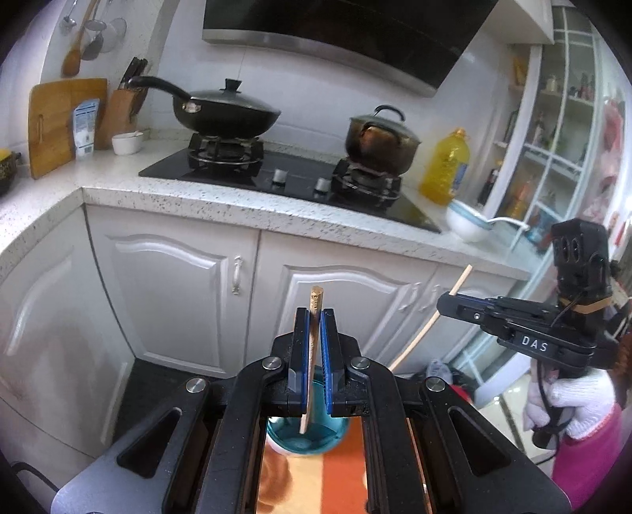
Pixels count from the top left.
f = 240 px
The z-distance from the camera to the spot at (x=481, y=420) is 4.7 cm.
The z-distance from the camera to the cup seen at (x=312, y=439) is 29.4 cm.
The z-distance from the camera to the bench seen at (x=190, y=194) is 39.8 cm.
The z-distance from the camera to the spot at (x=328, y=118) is 83.7 cm.
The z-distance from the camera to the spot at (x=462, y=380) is 78.9 cm.
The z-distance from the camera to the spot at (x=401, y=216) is 56.9 cm.
